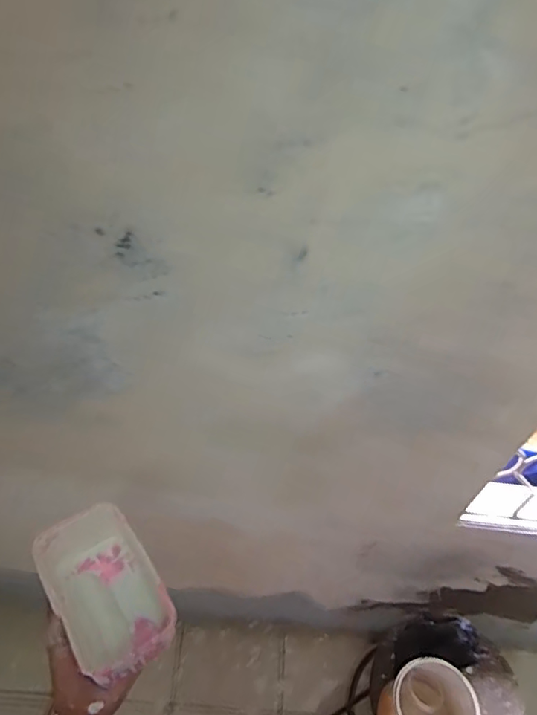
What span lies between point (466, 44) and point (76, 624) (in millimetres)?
720

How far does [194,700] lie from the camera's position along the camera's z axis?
150.0 cm

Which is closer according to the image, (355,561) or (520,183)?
(520,183)

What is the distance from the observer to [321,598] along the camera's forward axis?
4.525 ft

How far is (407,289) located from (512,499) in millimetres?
654

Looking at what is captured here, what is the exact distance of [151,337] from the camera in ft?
2.301

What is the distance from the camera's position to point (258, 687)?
59.90 inches

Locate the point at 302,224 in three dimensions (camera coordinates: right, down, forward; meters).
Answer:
(0.035, -0.137, 0.554)

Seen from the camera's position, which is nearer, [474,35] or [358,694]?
[474,35]

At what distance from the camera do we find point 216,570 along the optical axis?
1.222m

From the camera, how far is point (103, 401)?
80.9 cm

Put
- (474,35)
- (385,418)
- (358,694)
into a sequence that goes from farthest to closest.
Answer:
(358,694), (385,418), (474,35)

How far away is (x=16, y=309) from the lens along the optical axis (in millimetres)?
665

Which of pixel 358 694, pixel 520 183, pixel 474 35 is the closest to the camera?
pixel 474 35

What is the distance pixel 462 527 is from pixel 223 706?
0.915 m

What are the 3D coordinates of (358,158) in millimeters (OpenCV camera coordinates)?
(83, -185, 498)

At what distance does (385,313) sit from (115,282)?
0.322 m

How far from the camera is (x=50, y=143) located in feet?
1.707

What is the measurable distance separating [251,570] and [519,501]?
0.607 m

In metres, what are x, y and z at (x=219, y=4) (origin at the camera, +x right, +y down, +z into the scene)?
(-0.037, -0.269, 0.408)

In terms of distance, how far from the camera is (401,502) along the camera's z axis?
3.464 ft

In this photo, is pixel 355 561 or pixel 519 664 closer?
pixel 355 561

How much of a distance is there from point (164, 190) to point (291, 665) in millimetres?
1509
